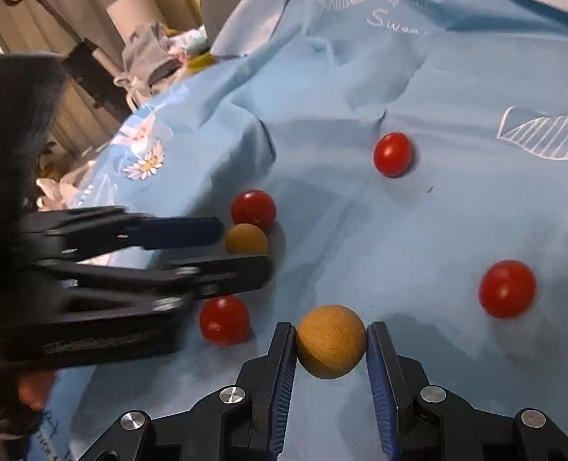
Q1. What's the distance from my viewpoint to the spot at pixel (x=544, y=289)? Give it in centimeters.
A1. Approximately 12.8 centimeters.

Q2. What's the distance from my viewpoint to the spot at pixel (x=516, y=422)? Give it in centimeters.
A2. Approximately 5.4 centimeters.

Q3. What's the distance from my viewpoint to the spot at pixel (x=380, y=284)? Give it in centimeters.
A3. Approximately 17.2 centimeters.

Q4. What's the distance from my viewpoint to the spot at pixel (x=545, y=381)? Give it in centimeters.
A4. Approximately 10.1 centimeters.

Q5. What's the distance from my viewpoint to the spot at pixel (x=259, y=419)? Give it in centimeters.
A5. Approximately 7.1 centimeters.

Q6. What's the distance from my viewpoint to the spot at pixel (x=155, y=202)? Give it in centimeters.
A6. Approximately 30.7 centimeters.

